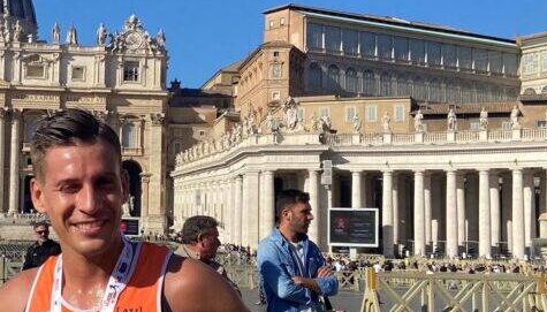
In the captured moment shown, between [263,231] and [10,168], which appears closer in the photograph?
[263,231]

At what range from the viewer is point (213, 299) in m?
1.88

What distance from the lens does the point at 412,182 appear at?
49.2m

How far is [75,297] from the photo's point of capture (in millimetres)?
1930

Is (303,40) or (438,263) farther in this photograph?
(303,40)

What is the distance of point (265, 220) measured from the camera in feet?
139

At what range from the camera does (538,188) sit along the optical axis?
1851 inches

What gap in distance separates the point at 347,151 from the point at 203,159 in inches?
739

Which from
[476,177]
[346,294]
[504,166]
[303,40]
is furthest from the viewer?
[303,40]

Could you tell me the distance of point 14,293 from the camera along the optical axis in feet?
6.78

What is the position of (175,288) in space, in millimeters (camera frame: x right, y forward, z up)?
(-221, 1877, -300)

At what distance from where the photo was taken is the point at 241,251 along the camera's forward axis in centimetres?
3736

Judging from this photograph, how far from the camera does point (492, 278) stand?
553 inches

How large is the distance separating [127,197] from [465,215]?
157 feet

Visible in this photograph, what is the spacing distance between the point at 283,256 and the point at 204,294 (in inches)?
138

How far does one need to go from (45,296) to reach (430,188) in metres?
45.8

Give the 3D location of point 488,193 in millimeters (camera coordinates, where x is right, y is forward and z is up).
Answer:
(10422, 41835, -1884)

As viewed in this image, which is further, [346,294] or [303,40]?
[303,40]

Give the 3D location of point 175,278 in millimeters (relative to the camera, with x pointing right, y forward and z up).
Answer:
(-223, 1888, -278)

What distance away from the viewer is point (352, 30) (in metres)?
71.4

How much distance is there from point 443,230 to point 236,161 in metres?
12.8

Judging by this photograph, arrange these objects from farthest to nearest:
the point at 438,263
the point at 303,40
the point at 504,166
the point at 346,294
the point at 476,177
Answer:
the point at 303,40 → the point at 476,177 → the point at 504,166 → the point at 438,263 → the point at 346,294

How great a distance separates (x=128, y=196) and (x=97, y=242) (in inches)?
10.2
